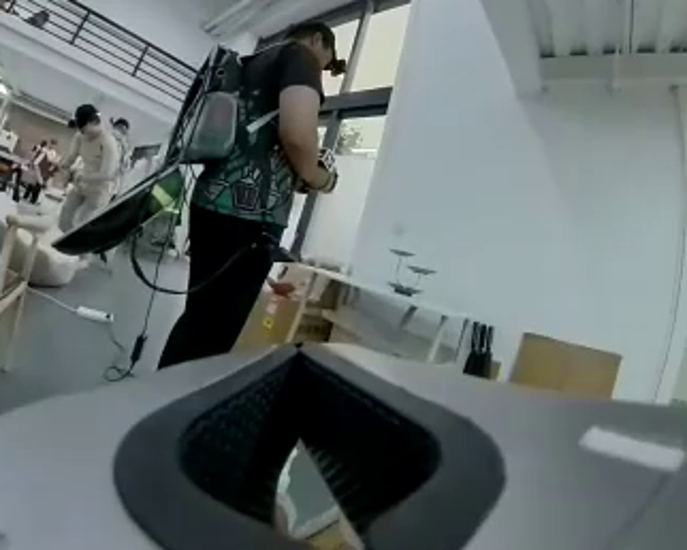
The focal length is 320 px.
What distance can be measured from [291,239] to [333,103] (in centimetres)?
172.6

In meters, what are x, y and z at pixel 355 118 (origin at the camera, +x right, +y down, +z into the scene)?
(0.173, -1.773, 3.386)

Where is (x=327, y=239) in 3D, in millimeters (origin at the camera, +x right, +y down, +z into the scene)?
(-166, -365, 3405)

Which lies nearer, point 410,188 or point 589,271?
point 589,271

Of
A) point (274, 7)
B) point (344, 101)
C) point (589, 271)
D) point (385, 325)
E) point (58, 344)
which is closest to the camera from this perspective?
point (58, 344)

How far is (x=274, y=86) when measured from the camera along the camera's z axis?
0.84m

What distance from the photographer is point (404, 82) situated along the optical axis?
2.64 m

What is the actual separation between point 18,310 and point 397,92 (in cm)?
312.3

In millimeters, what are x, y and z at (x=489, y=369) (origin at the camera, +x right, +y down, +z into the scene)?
(915, 620, 2039)

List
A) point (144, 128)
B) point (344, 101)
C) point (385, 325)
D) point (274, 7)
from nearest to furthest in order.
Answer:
point (385, 325)
point (344, 101)
point (274, 7)
point (144, 128)

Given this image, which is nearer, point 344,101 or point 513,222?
point 513,222

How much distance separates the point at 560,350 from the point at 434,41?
2.73 meters

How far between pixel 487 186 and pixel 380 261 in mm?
982

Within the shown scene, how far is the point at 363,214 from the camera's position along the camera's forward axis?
8.939ft

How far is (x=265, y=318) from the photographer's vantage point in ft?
7.24

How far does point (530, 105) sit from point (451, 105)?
63.4 cm

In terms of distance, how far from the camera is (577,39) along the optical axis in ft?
5.18

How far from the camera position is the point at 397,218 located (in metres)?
2.56

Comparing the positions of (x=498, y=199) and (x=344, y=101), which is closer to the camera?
(x=498, y=199)

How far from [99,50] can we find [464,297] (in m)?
6.38

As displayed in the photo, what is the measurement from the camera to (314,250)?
349.1cm

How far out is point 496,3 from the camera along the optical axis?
4.124ft

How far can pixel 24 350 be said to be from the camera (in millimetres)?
1049
